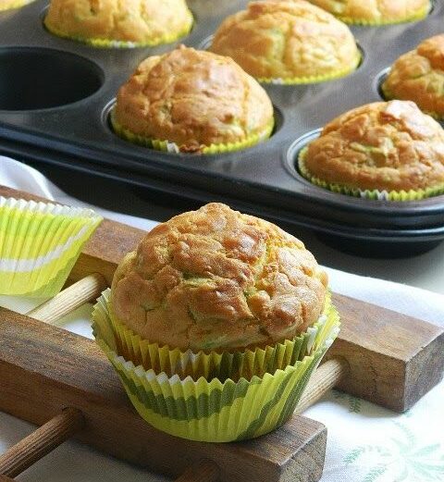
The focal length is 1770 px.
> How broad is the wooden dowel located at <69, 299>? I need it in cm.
That'd be about 0.8 centimeters.
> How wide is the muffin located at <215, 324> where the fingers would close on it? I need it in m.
About 0.072 meters, judging by the image.
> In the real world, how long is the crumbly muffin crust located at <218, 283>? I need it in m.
About 0.069 meters.
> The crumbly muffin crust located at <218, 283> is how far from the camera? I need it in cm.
Around 57.2 centimeters.
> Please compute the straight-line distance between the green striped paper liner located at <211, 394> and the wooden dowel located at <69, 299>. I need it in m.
I'd say 0.118 meters.
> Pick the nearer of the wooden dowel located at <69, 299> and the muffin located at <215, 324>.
The muffin.
